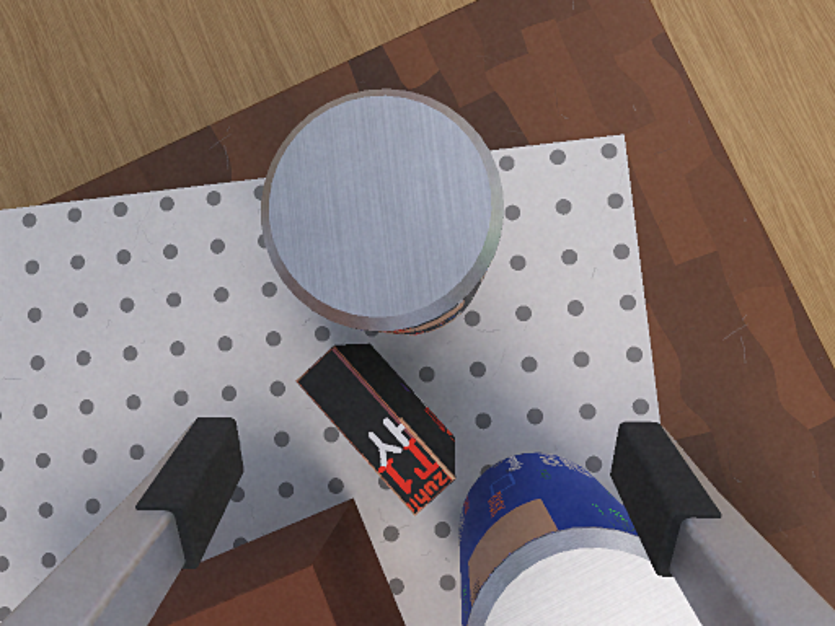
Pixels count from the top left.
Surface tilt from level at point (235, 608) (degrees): 1°
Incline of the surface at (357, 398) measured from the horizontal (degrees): 0°
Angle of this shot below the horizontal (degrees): 85°
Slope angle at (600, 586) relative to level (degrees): 0°
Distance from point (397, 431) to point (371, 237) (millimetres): 68mm
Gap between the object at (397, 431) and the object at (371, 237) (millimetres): 9mm
